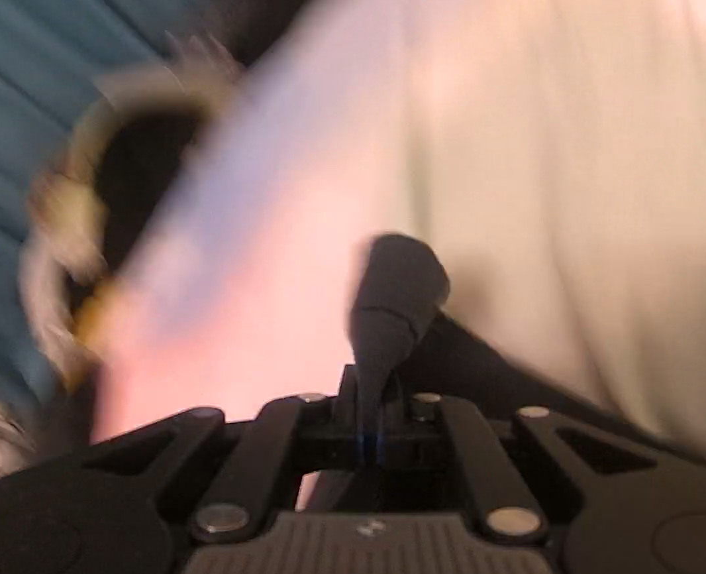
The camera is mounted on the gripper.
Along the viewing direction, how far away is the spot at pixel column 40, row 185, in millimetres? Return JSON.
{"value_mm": 1171}
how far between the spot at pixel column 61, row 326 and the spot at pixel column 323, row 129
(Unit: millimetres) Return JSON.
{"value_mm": 891}
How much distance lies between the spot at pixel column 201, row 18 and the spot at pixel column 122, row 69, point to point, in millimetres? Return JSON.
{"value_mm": 293}
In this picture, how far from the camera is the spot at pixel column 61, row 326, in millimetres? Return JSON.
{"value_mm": 944}
